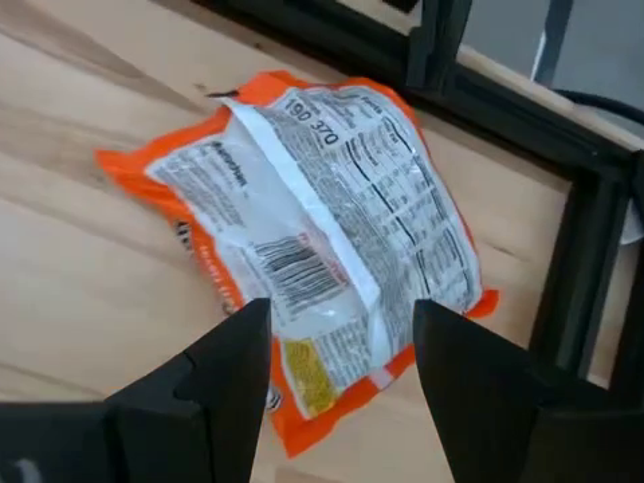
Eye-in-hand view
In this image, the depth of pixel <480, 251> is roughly 22 cm.
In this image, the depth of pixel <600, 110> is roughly 24 cm.
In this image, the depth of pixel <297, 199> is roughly 16 cm.
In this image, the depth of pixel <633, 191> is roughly 23 cm.
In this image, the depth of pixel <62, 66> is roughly 18 cm.
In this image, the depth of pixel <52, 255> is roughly 17 cm.
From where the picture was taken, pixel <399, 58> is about 20 cm away.
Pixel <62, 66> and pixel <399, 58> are 14 cm apart.
